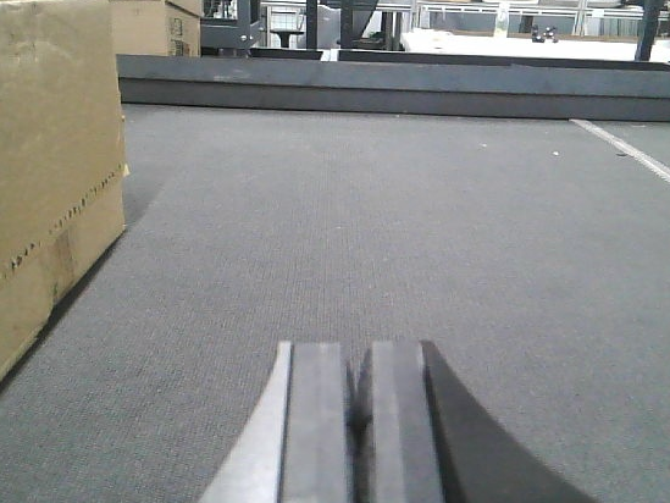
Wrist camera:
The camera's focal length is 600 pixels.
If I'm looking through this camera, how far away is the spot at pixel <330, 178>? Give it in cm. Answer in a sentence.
Seen from the camera, the spot at pixel <330, 178> lies at a depth of 67.8 centimeters.

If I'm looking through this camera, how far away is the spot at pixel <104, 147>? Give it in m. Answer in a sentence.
The spot at pixel <104, 147> sits 0.466 meters from the camera.

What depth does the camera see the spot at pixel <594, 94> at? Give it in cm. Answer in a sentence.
Along the camera's viewing axis, the spot at pixel <594, 94> is 97.8 centimeters out.

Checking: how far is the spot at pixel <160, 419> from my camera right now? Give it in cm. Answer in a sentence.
Looking through the camera, the spot at pixel <160, 419> is about 32.7 centimeters away.

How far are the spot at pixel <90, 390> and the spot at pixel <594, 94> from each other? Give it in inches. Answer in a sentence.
The estimated distance from the spot at pixel <594, 94> to the spot at pixel <90, 390> is 35.9 inches.

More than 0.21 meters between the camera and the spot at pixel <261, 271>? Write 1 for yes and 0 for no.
1

